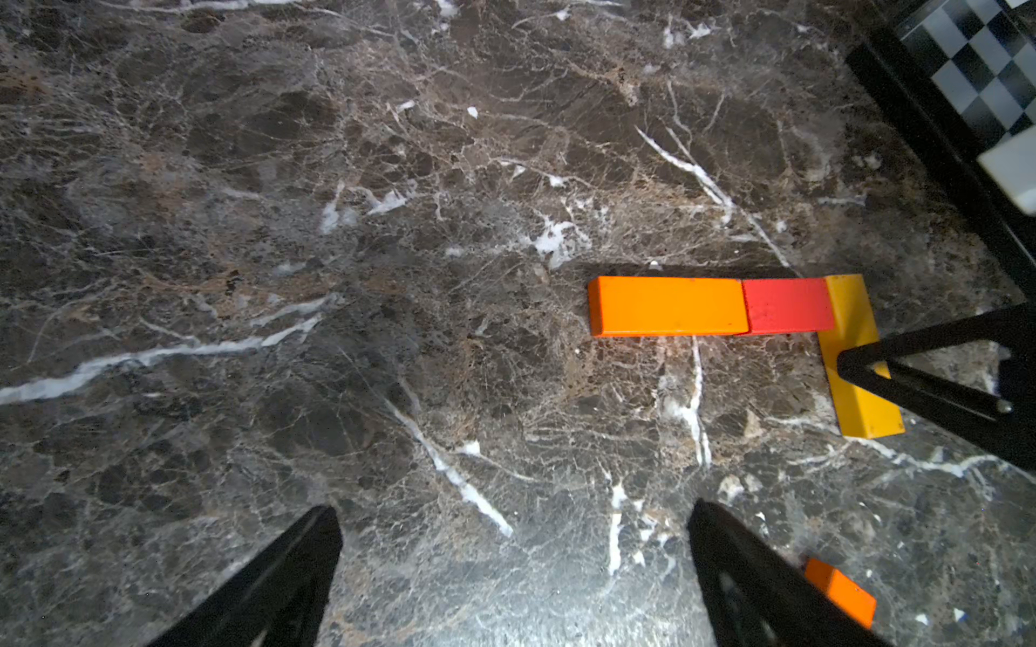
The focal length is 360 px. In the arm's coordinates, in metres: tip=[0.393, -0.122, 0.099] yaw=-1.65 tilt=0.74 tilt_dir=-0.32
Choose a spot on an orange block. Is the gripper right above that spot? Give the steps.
Orange block: pixel (638, 306)
Where the gripper would land: (472, 470)
Offset right in the picture ≈ 0.084 m
Offset up in the picture ≈ 0.076 m
Picture right, in the arm's axes = (cos(yaw), sin(yaw)) = (cos(-1.65), sin(-1.65)) = (-0.079, -0.997)
Picture up, in the arm's axes = (-sin(yaw), cos(yaw)) = (0.997, -0.079)
Move = offset right × picture right + offset up × picture up = 0.084 × (-0.079, -0.997) + 0.076 × (0.997, -0.079) = (0.069, -0.090) m
Goal = tip + move = (0.393, -0.122) + (0.069, -0.090) = (0.462, -0.212) m
Distance to move = √(0.069² + (-0.090)²) = 0.113 m
Lined up (within 0.02 m)? 0.113 ≥ 0.02, so no
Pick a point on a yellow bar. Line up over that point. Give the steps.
Yellow bar: pixel (868, 416)
Where the gripper would land: (472, 470)
Offset right in the picture ≈ 0.226 m
Offset up in the picture ≈ 0.023 m
Picture right, in the arm's axes = (cos(yaw), sin(yaw)) = (cos(-1.65), sin(-1.65)) = (-0.079, -0.997)
Picture up, in the arm's axes = (-sin(yaw), cos(yaw)) = (0.997, -0.079)
Move = offset right × picture right + offset up × picture up = 0.226 × (-0.079, -0.997) + 0.023 × (0.997, -0.079) = (0.005, -0.227) m
Goal = tip + move = (0.393, -0.122) + (0.005, -0.227) = (0.398, -0.349) m
Distance to move = √(0.005² + (-0.227)²) = 0.227 m
Lined up before moving (within 0.02 m)? 0.227 ≥ 0.02, so no
